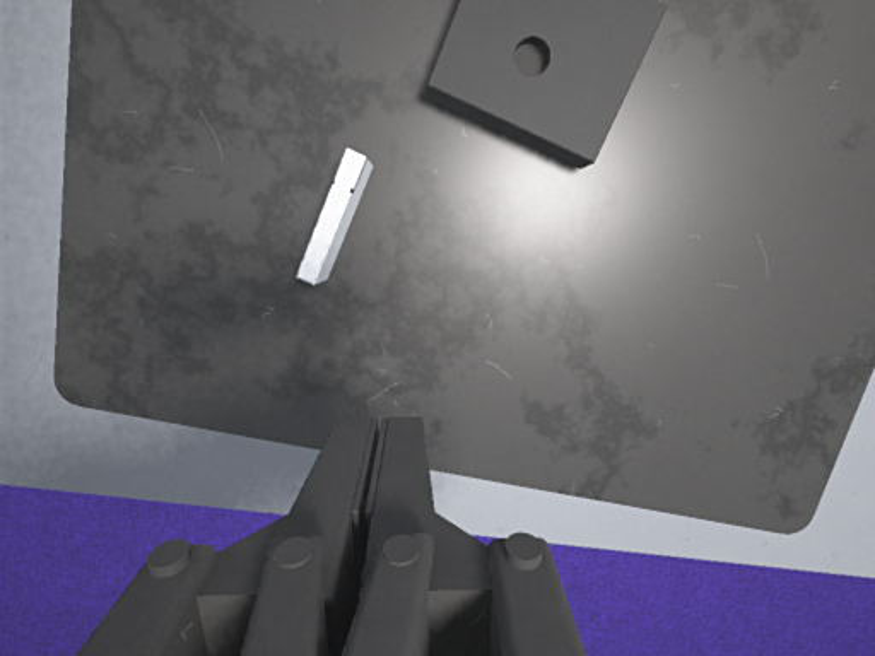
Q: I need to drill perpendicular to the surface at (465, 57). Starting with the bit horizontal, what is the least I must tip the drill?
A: 90 degrees
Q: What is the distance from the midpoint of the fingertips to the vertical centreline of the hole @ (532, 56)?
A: 121 mm
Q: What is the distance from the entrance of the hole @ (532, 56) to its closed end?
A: 7 mm
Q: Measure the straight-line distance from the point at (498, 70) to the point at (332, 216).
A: 80 mm
